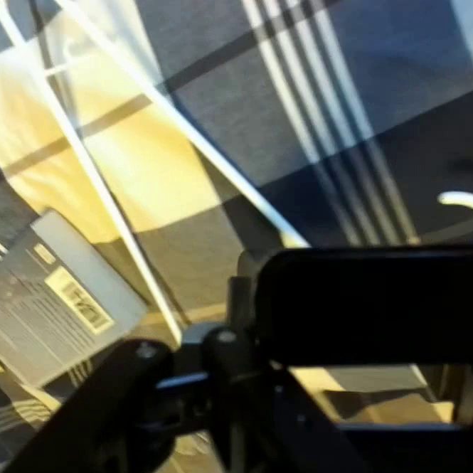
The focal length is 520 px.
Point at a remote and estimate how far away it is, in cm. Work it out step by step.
Location: (385, 306)
Edges: (384, 247), (386, 364)
Span in the image = √((386 - 384)² + (364 - 247)²) = 117 px
Physical span ≈ 2.3 cm
Distance from the camera = focal length × physical span / span in the image = 520 × 2.3 / 117 = 10.2 cm
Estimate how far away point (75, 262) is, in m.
0.386
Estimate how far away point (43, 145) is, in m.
0.360
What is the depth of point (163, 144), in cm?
32.2
